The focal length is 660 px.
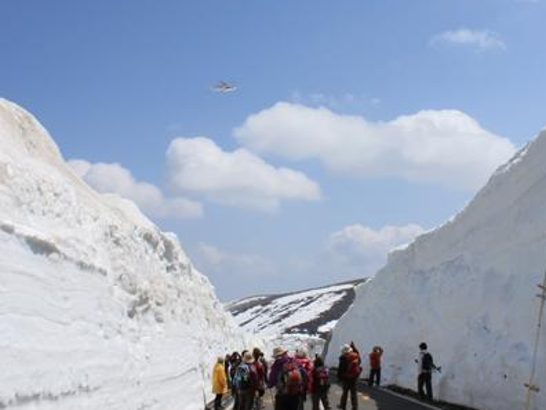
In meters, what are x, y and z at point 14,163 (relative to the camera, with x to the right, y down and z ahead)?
(-3.13, -0.50, 8.38)

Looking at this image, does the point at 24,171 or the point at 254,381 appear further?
the point at 254,381

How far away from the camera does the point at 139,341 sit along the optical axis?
12.2 metres

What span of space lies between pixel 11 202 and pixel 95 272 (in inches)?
102

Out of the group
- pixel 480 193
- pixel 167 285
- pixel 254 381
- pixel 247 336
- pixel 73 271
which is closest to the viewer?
pixel 73 271

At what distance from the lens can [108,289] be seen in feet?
34.9

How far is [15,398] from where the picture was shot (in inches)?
261

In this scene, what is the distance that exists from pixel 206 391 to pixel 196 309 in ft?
8.44

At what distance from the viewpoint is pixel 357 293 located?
52825 mm

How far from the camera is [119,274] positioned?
38.1 feet

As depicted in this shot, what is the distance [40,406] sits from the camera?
7195 millimetres

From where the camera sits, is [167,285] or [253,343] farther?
[253,343]

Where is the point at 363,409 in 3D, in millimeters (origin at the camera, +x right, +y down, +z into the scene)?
(2205, 4967, 16125)

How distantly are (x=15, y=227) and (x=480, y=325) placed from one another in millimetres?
12078

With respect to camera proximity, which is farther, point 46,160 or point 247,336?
point 247,336

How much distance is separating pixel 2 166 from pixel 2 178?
190mm

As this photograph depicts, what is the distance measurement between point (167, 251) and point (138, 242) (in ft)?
15.6

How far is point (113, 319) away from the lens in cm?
1065

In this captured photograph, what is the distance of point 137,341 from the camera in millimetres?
11990

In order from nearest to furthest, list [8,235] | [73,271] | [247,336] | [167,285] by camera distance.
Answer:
[8,235] < [73,271] < [167,285] < [247,336]

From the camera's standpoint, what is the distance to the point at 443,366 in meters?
20.2

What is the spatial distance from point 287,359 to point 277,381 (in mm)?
395

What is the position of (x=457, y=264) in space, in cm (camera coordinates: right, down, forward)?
(626, 202, 2220)
